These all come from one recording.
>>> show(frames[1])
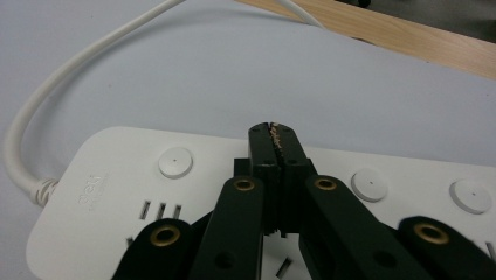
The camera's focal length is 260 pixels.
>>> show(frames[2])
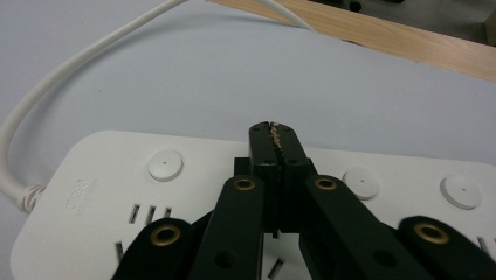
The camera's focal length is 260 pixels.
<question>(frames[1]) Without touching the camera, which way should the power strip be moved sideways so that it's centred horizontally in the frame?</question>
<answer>right</answer>
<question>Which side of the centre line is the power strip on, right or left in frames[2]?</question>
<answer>left</answer>
